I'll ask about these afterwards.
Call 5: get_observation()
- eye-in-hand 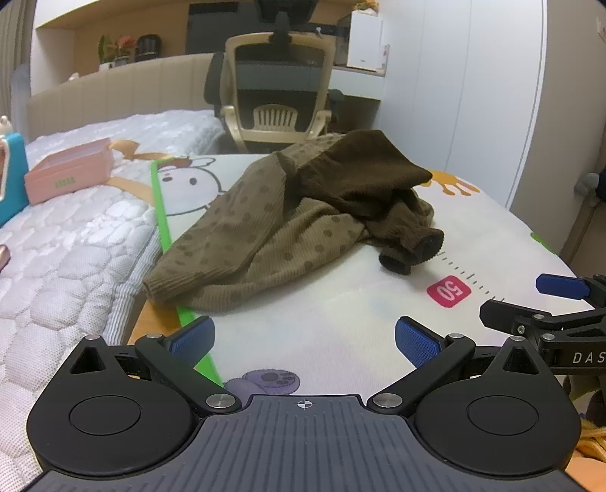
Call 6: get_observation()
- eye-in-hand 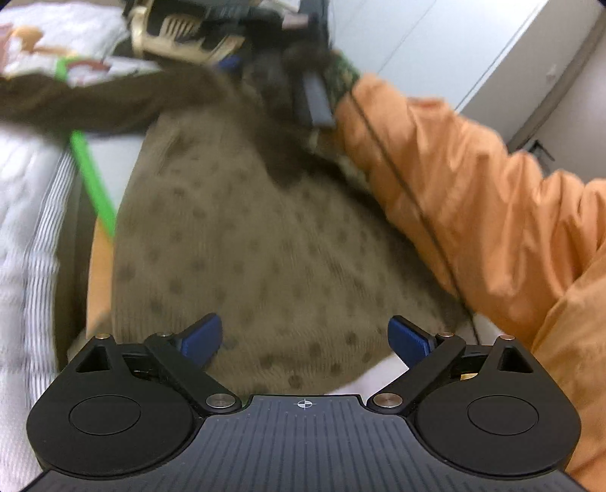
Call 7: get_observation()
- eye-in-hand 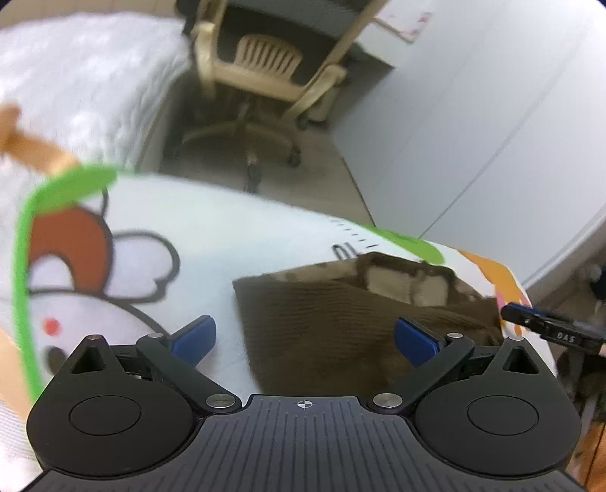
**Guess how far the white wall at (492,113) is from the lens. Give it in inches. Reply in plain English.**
In camera coordinates, the white wall at (492,113) has a depth of 28.0 inches.

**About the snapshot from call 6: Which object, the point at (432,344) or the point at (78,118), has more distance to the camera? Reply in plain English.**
Of the point at (432,344) and the point at (78,118), the more distant from the viewpoint is the point at (78,118).

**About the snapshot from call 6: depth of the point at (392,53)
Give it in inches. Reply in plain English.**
The camera depth at the point at (392,53) is 34.5 inches.

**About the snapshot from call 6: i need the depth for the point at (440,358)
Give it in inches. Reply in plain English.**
The camera is separated from the point at (440,358) by 3.1 inches.

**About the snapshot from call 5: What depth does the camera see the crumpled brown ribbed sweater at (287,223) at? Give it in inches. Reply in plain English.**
The z-distance from the camera to the crumpled brown ribbed sweater at (287,223) is 11.2 inches.

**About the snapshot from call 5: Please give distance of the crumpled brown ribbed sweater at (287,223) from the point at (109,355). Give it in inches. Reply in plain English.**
The real-world distance between the crumpled brown ribbed sweater at (287,223) and the point at (109,355) is approximately 9.0 inches.

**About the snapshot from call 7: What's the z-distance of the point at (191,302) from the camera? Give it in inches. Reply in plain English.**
The point at (191,302) sits 6.2 inches from the camera.

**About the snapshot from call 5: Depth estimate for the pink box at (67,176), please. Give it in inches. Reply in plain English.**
The camera depth at the pink box at (67,176) is 15.3 inches.

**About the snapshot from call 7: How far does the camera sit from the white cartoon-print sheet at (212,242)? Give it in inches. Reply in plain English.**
From where the picture was taken, the white cartoon-print sheet at (212,242) is about 7.3 inches away.

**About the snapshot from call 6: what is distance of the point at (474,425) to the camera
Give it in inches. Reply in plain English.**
The point at (474,425) is at a depth of 1.8 inches.

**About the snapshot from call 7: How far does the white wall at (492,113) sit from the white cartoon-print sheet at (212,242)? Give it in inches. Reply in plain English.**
The 3D distance between the white cartoon-print sheet at (212,242) and the white wall at (492,113) comes to 38.5 inches.

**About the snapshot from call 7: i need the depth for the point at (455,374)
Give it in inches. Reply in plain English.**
The camera is separated from the point at (455,374) by 2.9 inches.

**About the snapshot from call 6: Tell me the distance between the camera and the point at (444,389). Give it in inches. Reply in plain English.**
The depth of the point at (444,389) is 2.4 inches.

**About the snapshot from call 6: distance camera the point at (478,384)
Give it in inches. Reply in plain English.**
Measured from the camera, the point at (478,384) is 2.3 inches away.

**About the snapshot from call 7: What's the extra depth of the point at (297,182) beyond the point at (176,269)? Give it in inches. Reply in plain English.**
Behind the point at (176,269), at a greater camera distance, sits the point at (297,182), by 41.3 inches.

